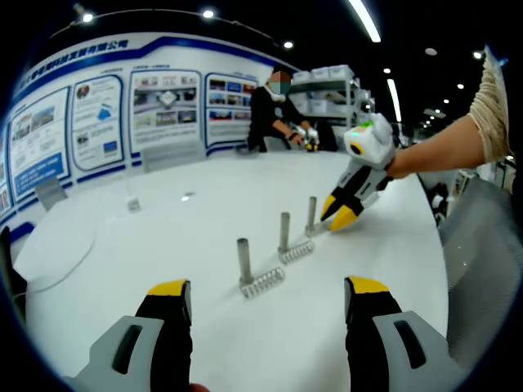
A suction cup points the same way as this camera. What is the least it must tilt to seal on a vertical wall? 21 degrees
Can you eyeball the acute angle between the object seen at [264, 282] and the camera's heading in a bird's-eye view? 55 degrees
